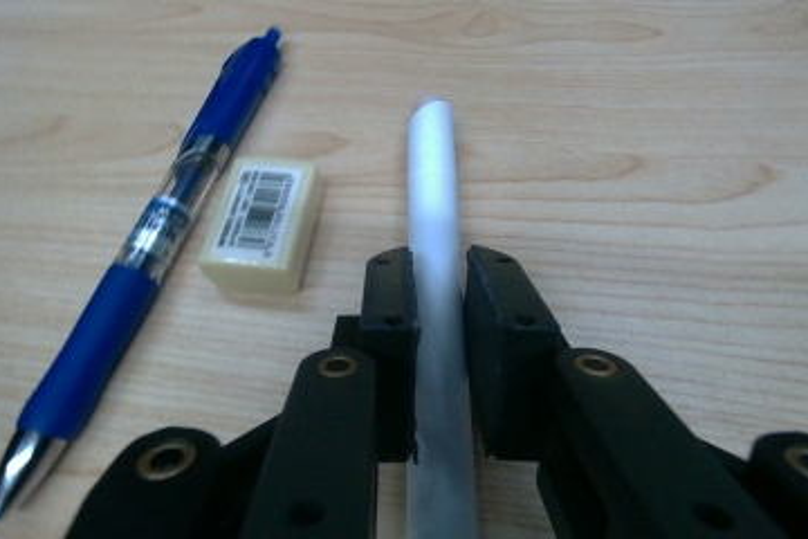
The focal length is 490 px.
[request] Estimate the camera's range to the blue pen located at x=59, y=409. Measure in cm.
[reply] Approximately 9.9cm.
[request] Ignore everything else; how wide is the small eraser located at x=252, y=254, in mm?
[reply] Somewhere near 24mm.
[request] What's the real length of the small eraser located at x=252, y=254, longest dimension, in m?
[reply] My estimate is 0.034m.
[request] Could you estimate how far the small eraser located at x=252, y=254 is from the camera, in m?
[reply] It's about 0.111m away.
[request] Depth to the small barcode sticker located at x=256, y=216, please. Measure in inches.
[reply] 4.6in or so.
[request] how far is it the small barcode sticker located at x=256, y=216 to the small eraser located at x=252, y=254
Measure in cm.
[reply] Somewhere around 1.0cm.
